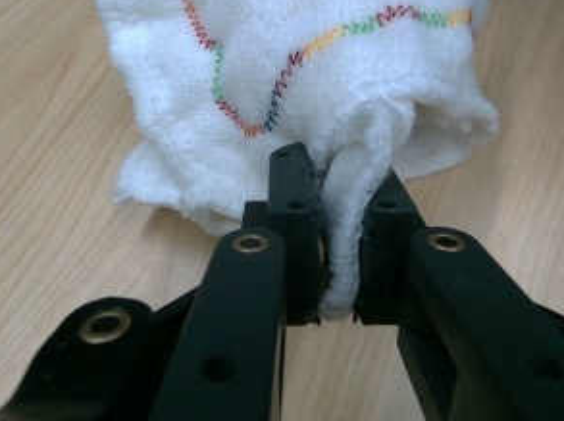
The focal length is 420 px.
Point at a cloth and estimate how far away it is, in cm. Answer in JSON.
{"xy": [310, 50], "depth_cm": 9.5}
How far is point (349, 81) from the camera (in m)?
0.089
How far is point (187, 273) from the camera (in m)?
0.144
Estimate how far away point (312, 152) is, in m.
0.100
